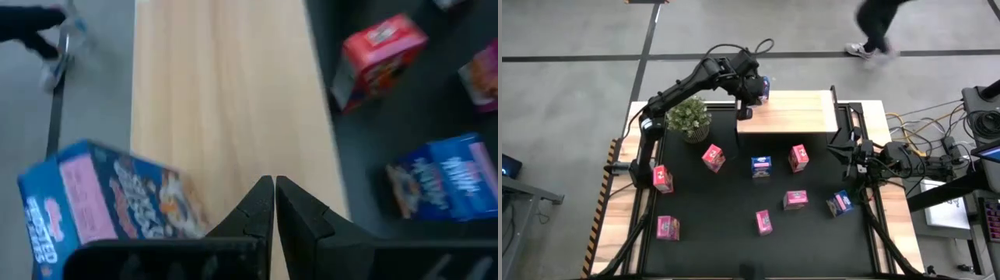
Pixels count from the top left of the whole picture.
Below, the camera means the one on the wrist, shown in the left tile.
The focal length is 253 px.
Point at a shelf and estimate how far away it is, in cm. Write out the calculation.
Pixel: (226, 93)
Edge pixels: (132, 115), (327, 104)
Apparent size = √((327 - 132)² + (115 - 104)²) = 195 px
Actual size ≈ 19.5 cm
Depth = focal length · actual size / apparent size = 253 · 19.5 / 195 = 25.3 cm
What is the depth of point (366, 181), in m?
0.348
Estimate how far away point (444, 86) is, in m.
0.367
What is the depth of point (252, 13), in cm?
27.5
